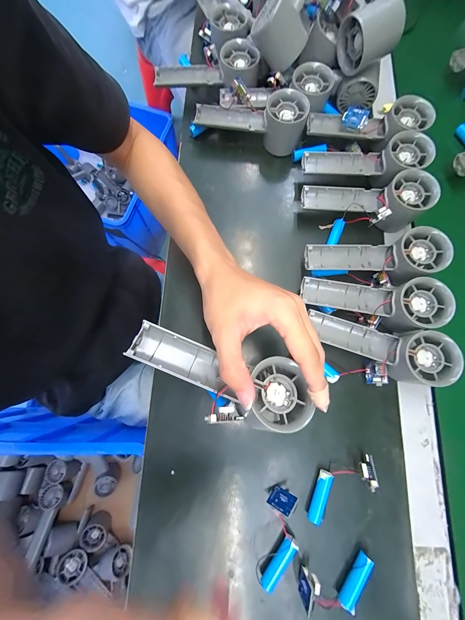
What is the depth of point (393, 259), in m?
0.287
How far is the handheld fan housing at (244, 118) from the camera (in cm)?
35.8
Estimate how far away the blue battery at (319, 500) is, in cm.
27.1
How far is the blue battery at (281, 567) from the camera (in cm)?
25.6
